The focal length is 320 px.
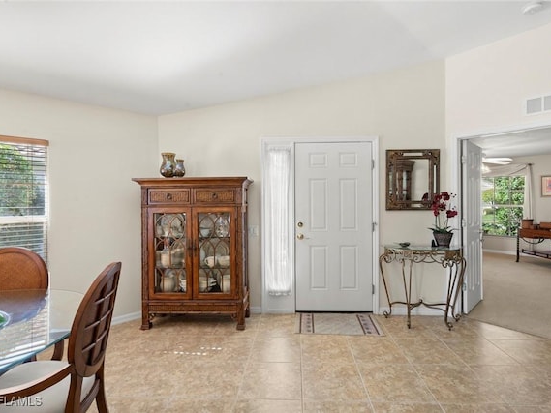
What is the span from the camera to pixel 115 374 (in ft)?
7.89

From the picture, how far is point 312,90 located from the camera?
362cm

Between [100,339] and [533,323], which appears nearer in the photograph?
[100,339]

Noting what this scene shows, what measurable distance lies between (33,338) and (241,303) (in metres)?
1.99

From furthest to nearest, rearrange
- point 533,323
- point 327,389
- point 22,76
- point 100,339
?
point 533,323 > point 22,76 > point 327,389 > point 100,339

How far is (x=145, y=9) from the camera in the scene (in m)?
2.02

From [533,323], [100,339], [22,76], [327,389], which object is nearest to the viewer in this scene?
[100,339]

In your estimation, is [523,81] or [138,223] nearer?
[523,81]

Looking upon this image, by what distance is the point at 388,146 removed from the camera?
3.55m

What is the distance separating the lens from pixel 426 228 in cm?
352

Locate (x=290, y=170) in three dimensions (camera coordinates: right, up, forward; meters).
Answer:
(0.17, 0.41, 3.63)

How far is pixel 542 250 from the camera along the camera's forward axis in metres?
6.70

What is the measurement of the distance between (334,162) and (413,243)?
4.20 ft

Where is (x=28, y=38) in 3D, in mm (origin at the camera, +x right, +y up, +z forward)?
(-1660, 1135, 2181)

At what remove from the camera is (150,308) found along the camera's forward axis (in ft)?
10.7

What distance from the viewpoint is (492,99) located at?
3.11m

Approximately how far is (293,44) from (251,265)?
92.2 inches

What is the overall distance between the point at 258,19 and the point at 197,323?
292cm

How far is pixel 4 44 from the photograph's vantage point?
2.22 m

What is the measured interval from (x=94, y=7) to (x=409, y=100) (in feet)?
9.95

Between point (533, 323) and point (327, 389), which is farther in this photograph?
point (533, 323)

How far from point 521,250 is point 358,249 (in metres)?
5.56

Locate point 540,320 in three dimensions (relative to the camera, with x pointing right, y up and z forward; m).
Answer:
(2.86, -1.23, 3.33)
